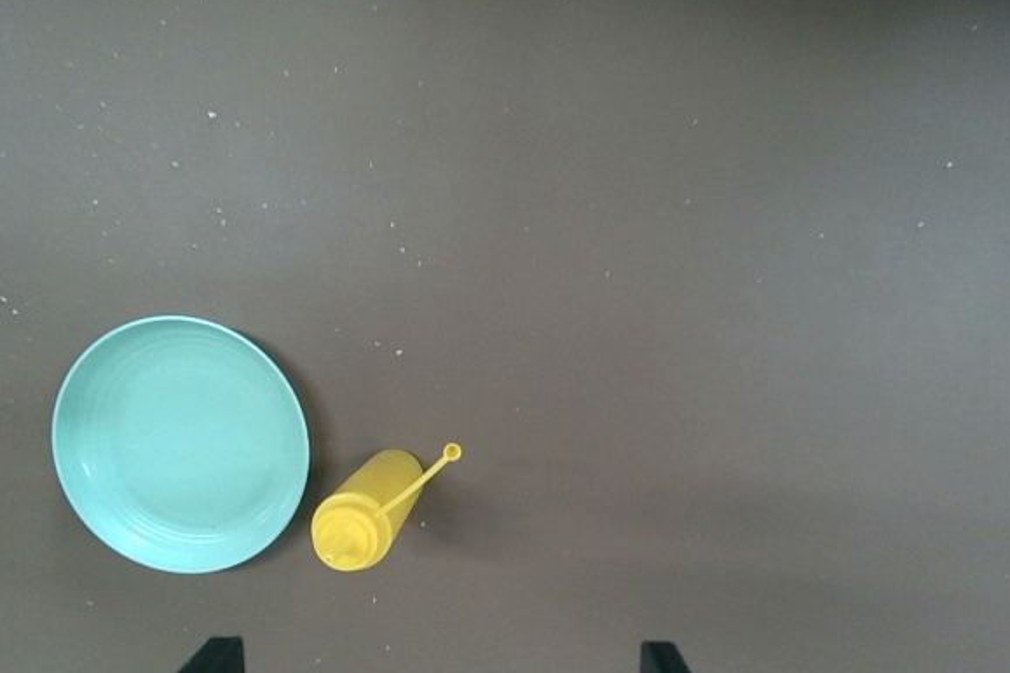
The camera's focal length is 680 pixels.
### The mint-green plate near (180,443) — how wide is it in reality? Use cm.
I'd say 19.8 cm.

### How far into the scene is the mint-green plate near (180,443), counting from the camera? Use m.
0.530 m or so.

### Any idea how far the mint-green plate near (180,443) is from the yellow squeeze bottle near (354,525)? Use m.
~0.228 m

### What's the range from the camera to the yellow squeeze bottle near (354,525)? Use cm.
Roughly 38.1 cm from the viewpoint.

